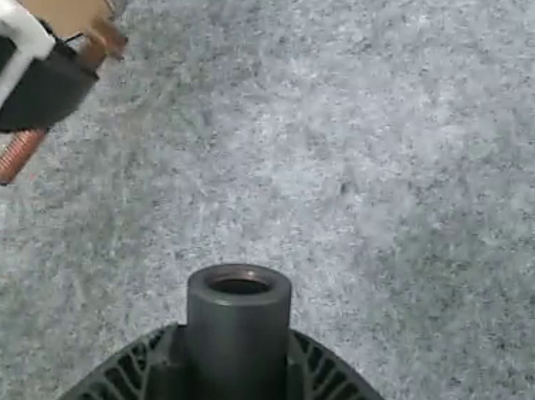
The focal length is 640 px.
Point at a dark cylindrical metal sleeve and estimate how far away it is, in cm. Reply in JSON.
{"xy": [239, 304], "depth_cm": 11.4}
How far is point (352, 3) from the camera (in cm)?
28.4
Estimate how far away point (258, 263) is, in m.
0.25
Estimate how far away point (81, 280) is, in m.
0.26
